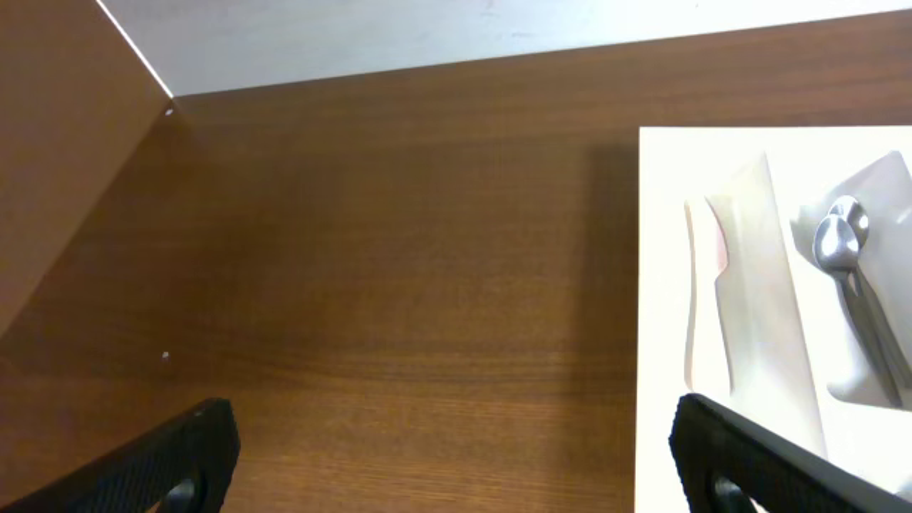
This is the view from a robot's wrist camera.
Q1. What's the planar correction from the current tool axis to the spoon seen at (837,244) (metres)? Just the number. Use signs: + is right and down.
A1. [0.282, 0.068]

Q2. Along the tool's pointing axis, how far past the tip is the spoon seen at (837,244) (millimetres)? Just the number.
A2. 239

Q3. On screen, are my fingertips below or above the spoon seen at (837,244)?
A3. below

